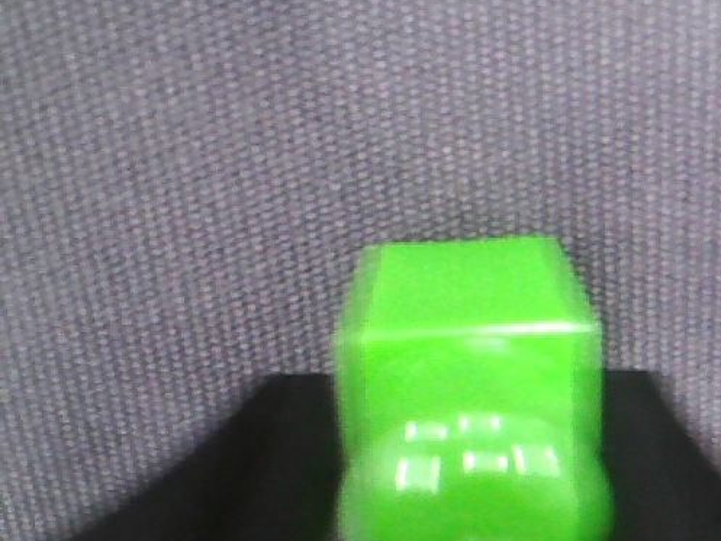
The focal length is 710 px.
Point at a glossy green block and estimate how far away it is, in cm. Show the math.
Pixel: (469, 372)
Endpoints: (342, 422), (600, 415)
Apparent span = √((600 - 342)² + (422 - 415)²) = 258 px
Actual span ≈ 3.3 cm
Distance from the camera = focal length × actual span / apparent span = 710 × 3.3 / 258 = 9.1 cm
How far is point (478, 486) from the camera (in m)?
0.085
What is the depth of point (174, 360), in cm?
12.5
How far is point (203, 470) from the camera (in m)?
0.080
